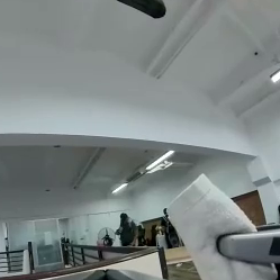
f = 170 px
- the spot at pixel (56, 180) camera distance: 504 cm
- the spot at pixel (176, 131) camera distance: 239 cm
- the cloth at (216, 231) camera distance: 17 cm
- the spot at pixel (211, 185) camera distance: 20 cm
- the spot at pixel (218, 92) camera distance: 382 cm
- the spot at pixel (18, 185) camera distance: 453 cm
